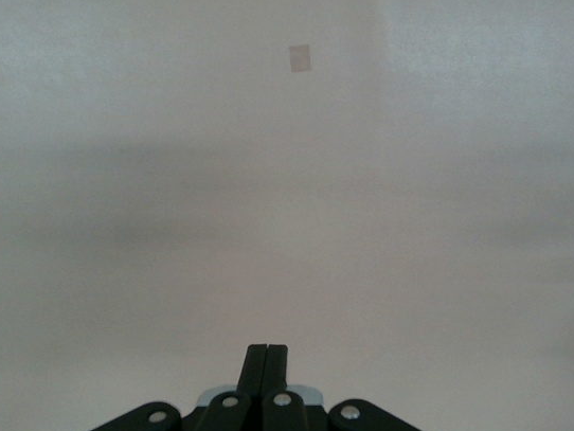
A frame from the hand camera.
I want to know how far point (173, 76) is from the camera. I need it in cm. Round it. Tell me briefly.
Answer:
In this image, the depth of point (173, 76) is roughly 49 cm.
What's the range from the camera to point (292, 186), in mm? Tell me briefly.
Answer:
The depth of point (292, 186) is 527 mm.
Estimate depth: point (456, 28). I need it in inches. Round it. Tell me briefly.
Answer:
Along the camera's viewing axis, point (456, 28) is 18 in out.
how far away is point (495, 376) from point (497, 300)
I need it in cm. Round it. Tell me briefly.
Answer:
Point (497, 300) and point (495, 376) sit about 13 cm from each other.
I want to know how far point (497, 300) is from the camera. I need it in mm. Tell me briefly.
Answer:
The z-distance from the camera to point (497, 300) is 567 mm.
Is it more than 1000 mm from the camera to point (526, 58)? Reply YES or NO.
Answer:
NO
